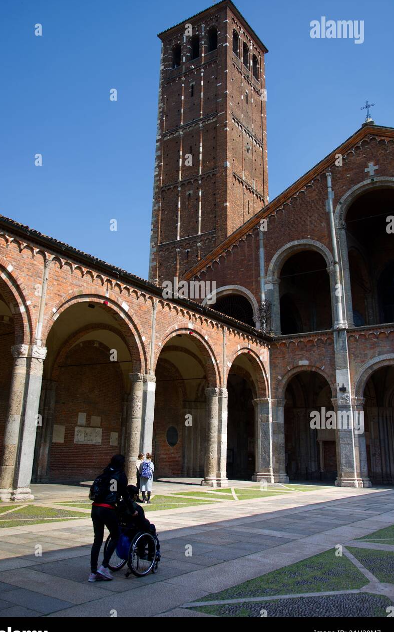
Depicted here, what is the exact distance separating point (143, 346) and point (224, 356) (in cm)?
518

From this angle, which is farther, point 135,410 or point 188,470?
point 188,470

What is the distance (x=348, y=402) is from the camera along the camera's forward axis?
2112cm

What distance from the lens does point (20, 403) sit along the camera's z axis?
478 inches

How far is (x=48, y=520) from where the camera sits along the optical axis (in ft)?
30.5

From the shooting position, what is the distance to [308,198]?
24805mm

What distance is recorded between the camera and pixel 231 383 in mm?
27754

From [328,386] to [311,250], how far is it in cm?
723

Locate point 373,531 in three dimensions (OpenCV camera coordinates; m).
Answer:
(3.26, 3.97, 9.19)

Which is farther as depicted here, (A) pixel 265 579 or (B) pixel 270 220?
(B) pixel 270 220

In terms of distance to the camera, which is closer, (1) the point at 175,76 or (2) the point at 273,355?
(2) the point at 273,355

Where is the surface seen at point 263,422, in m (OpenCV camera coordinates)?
(3.08, 4.92, 22.92)

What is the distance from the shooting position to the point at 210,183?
120 ft

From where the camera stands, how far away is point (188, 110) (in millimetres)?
39771

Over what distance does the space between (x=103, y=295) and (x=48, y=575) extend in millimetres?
9916

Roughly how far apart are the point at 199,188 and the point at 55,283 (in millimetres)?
25834

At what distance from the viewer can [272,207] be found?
84.6ft

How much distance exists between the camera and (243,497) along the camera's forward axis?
1559cm

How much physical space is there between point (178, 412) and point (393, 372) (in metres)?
11.1

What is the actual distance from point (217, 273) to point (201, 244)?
28.9 ft

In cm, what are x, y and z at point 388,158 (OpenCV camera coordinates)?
(887, -729, 2298)
